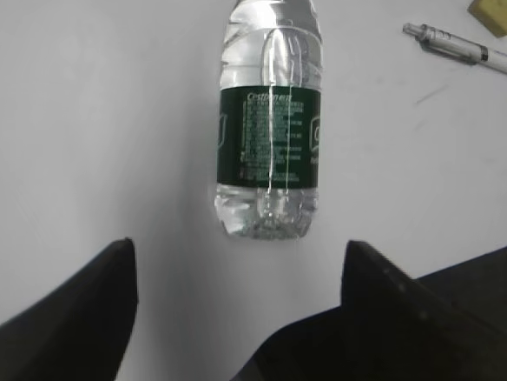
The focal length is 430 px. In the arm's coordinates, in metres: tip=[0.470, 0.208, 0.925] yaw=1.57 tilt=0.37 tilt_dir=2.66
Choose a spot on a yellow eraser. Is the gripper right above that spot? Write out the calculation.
Yellow eraser: pixel (488, 7)
Where the gripper would land: (192, 201)
Offset right in the image ~ 0.201 m
Offset up in the image ~ 0.132 m
Image right, in the arm's axes = (cos(yaw), sin(yaw)) = (cos(1.57), sin(1.57)) = (0.001, 1.000)
Image up, in the arm's axes = (-sin(yaw), cos(yaw)) = (-1.000, 0.001)
Move = offset right * image right + offset up * image up = 0.201 * (0.001, 1.000) + 0.132 * (-1.000, 0.001) = (-0.132, 0.201) m
New position = tip + move = (0.470, 0.208) + (-0.132, 0.201) = (0.338, 0.409) m
Distance to move = sqrt((-0.132)**2 + 0.201**2) = 0.240 m
Lined up (within 0.02 m)? 0.240 >= 0.02, so no
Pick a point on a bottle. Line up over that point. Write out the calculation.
Bottle: pixel (270, 81)
Where the gripper would land: (192, 201)
Offset right in the image ~ 0.036 m
Offset up in the image ~ 0.070 m
Image right, in the arm's axes = (cos(yaw), sin(yaw)) = (cos(1.57), sin(1.57)) = (0.001, 1.000)
Image up, in the arm's axes = (-sin(yaw), cos(yaw)) = (-1.000, 0.001)
Move = offset right * image right + offset up * image up = 0.036 * (0.001, 1.000) + 0.070 * (-1.000, 0.001) = (-0.070, 0.036) m
New position = tip + move = (0.470, 0.208) + (-0.070, 0.036) = (0.400, 0.244) m
Distance to move = sqrt((-0.070)**2 + 0.036**2) = 0.079 m
Lined up already (within 0.02 m)? 0.079 >= 0.02, so no
